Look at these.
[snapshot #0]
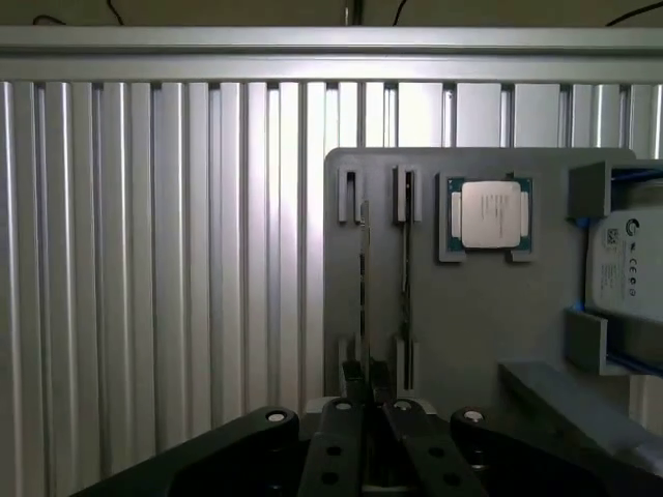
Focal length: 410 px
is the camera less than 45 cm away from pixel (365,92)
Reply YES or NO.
YES
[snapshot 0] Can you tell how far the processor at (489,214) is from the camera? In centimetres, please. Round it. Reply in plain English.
It's roughly 25 cm from the lens.
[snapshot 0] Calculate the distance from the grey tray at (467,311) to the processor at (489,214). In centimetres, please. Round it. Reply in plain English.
About 7 cm, straight-line.
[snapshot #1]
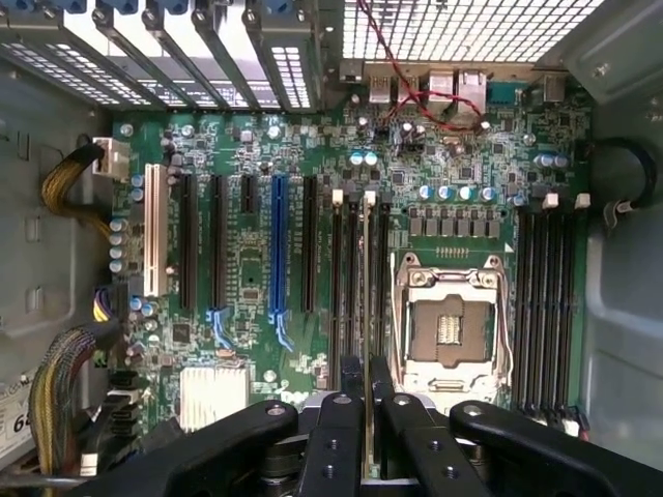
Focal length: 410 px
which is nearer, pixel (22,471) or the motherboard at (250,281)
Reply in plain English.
pixel (22,471)
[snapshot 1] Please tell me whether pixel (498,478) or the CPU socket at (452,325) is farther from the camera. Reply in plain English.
The CPU socket at (452,325) lies farther out.
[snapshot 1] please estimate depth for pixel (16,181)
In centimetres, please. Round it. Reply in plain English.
Somewhere near 20 cm.
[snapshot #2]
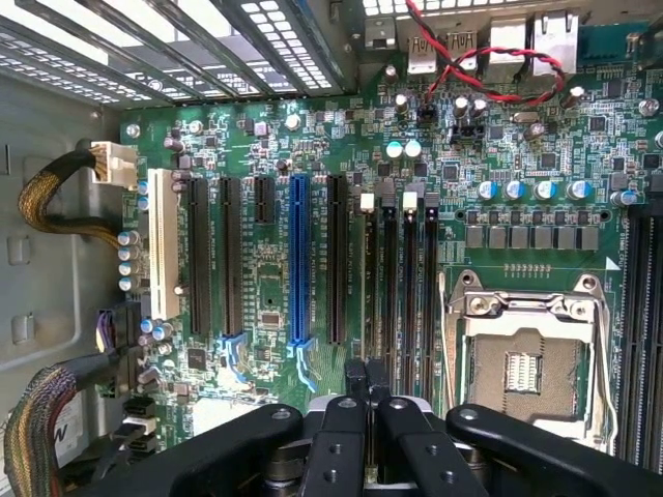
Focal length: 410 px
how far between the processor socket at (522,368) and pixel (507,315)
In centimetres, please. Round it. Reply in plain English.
3 cm or so.
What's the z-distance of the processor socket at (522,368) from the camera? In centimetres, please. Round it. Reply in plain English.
I'd say 20 cm.
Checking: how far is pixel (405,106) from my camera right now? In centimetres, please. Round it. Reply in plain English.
About 20 cm.
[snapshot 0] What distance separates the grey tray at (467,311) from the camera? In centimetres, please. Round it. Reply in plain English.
It's roughly 27 cm from the lens.
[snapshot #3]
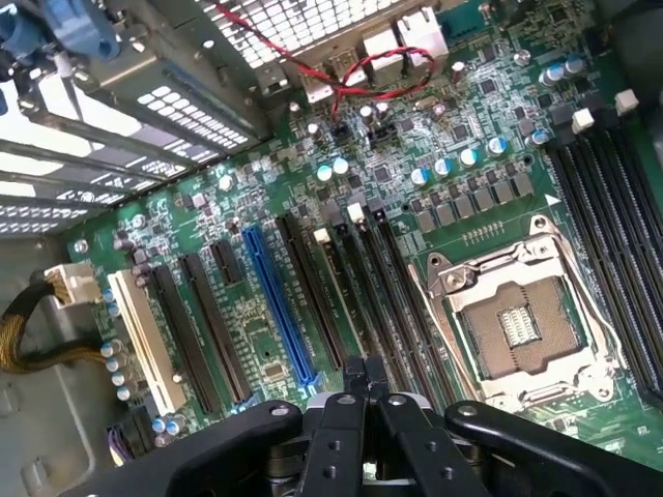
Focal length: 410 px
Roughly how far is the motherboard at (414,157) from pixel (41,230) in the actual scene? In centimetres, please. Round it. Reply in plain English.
Roughly 21 cm.
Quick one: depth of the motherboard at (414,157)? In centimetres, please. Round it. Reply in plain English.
Estimated at 22 cm.
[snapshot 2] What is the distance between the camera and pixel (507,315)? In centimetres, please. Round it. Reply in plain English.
20 cm.
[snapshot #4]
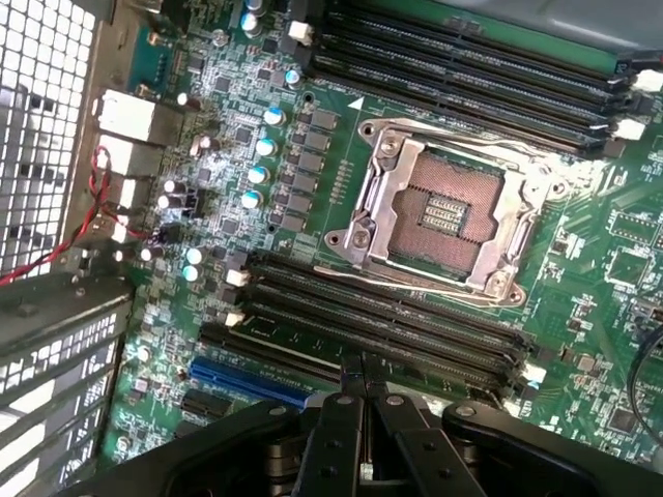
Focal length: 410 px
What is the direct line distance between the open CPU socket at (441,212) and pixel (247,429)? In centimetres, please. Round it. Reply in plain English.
Close to 14 cm.
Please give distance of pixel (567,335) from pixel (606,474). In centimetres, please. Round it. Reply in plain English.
~14 cm
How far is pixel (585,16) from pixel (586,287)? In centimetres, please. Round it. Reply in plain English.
~12 cm
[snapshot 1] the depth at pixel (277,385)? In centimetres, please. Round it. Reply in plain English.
Approximately 28 cm.
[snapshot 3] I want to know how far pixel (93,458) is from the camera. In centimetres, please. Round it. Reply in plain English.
I'd say 22 cm.
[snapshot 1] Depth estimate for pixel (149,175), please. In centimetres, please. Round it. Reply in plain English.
Its depth is about 26 cm.
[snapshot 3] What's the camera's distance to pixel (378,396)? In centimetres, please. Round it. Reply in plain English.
The depth is 12 cm.
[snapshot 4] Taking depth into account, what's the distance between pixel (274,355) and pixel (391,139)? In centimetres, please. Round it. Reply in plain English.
Looks like 12 cm.
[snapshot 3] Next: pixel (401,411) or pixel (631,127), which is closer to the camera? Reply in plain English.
Pixel (401,411) is in front.
